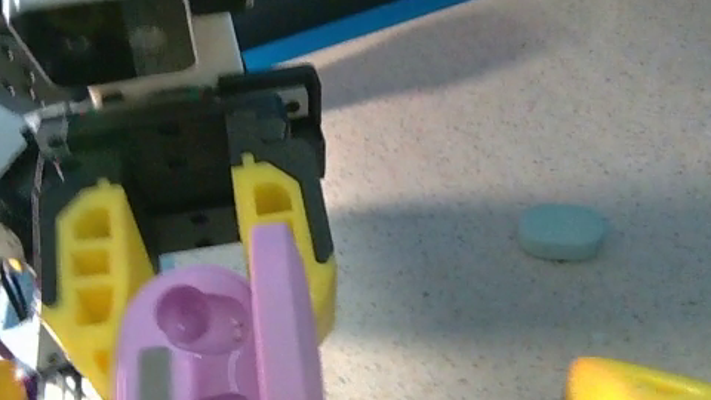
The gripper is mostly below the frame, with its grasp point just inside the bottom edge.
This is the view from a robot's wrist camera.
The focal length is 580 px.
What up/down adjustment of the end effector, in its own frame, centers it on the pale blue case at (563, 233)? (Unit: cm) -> Shift 15.5 cm down.
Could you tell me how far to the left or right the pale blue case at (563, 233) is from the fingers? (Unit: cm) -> My estimate is 20.4 cm right.
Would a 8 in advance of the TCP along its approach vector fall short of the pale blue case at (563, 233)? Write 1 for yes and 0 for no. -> 1
